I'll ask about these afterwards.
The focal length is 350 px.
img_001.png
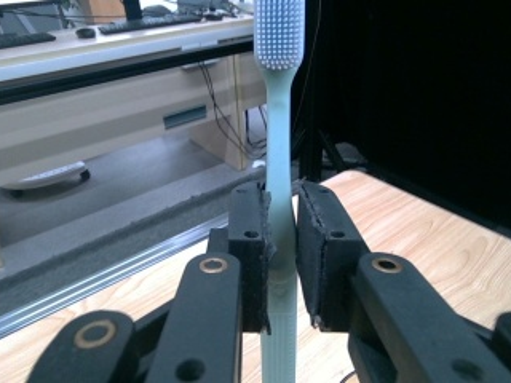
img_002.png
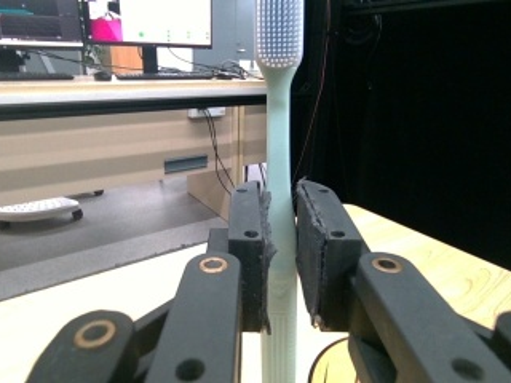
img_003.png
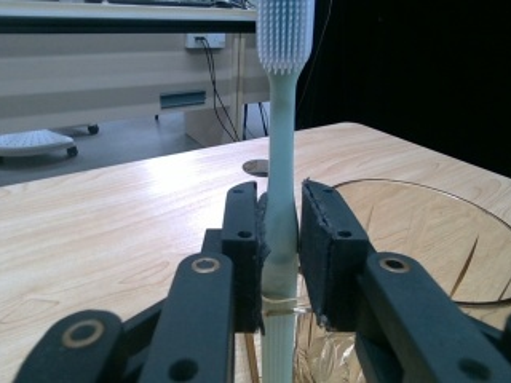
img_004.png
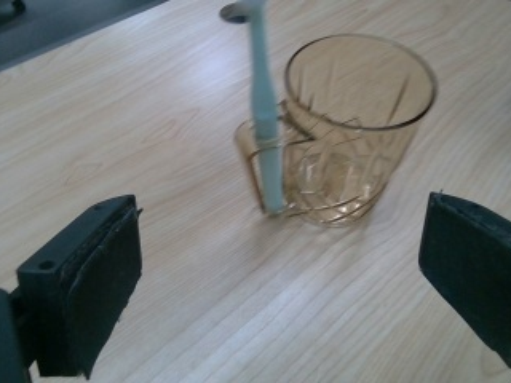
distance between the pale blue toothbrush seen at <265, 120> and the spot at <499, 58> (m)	0.32
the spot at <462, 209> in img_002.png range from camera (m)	1.18
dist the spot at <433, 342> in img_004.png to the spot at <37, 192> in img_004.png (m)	0.29
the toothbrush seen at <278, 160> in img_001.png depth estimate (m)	0.10
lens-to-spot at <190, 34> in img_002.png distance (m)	1.79
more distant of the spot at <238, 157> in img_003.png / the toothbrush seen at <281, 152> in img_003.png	spot at <238, 157> in img_003.png
